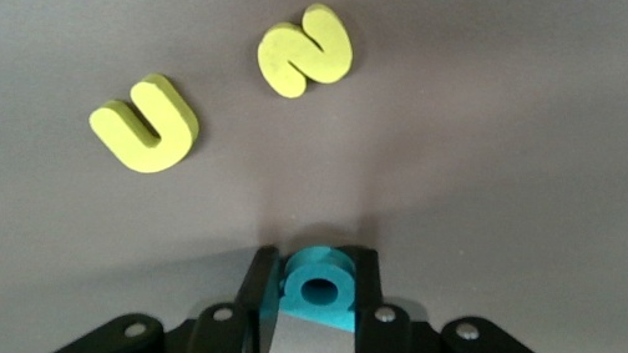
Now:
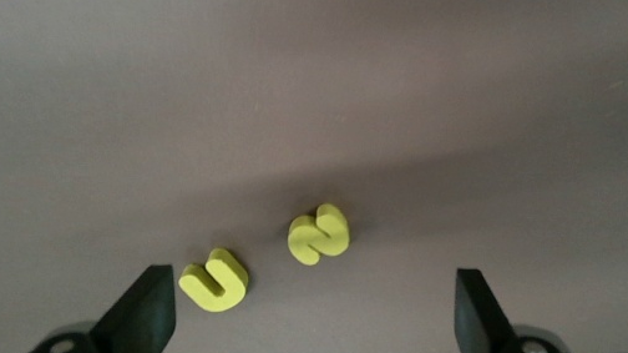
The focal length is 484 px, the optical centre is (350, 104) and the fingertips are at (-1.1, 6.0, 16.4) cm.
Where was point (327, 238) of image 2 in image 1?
[318, 52]
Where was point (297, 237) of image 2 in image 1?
[272, 48]
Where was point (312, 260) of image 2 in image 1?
[294, 89]
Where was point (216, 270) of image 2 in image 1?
[148, 104]
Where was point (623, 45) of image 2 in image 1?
out of view
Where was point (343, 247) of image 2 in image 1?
[342, 70]
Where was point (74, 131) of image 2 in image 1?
out of view
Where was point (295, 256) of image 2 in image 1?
[270, 81]
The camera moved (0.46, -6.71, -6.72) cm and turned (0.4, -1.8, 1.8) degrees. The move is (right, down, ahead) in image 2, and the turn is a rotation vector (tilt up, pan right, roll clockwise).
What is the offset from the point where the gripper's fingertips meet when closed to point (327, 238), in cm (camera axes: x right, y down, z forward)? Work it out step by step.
In image 1: (318, 52)
Lens distortion: small
With the camera's turn undone = (318, 52) rotated by (-0.4, 1.8, -1.8) degrees = (332, 56)
Disparity in y = 56 - 238 = -182 px
Pixels from centre = 56 - 104 = -48 px
Depth = (focal length * move down - pixels from centre * move ahead) / disparity = (484 * (-6.71) - (-48) * (-6.72)) / (-182) = (-3247.64 - 322.56) / (-182) = -3570.2 / (-182) = 19.6 cm
Right of the camera = (x - centre x) * depth / focal length = (327 - 350) * 19.6 / 484 = -0.9 cm
Down from the camera = (y - centre y) * depth / focal length = (238 - 104) * 19.6 / 484 = 5.4 cm
Offset = (right, down, depth) - fingertips = (-0.9, 5.4, 19.6) - (-1.1, 6.0, 16.4) = (0.2, -0.6, 3.2) cm
Between the fingers? no
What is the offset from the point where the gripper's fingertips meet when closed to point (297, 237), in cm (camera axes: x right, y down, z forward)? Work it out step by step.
In image 1: (272, 48)
Lens distortion: small
With the camera's turn undone = (272, 48) rotated by (-0.4, 1.8, -1.8) degrees = (286, 54)
Disparity in y = 54 - 237 = -183 px
Pixels from centre = 54 - 104 = -50 px
Depth = (focal length * move down - pixels from centre * move ahead) / disparity = (484 * (-6.71) - (-50) * (-6.72)) / (-183) = (-3247.64 - 336) / (-183) = -3583.64 / (-183) = 19.6 cm
Right of the camera = (x - centre x) * depth / focal length = (297 - 350) * 19.6 / 484 = -2.1 cm
Down from the camera = (y - centre y) * depth / focal length = (237 - 104) * 19.6 / 484 = 5.4 cm
Offset = (right, down, depth) - fingertips = (-2.1, 5.4, 19.6) - (-1.1, 6.0, 16.4) = (-1.0, -0.6, 3.2) cm
Between the fingers? no
